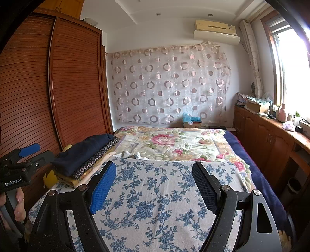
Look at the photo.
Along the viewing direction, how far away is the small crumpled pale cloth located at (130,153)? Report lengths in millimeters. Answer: 1004 millimeters
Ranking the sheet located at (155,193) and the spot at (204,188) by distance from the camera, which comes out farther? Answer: the sheet located at (155,193)
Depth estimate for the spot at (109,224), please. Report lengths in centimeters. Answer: 22.7 centimeters
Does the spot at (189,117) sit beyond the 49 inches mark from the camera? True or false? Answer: true
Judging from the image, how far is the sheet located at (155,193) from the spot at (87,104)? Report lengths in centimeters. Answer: 108.1 centimeters
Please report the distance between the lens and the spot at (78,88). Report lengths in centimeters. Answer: 90.1 centimeters
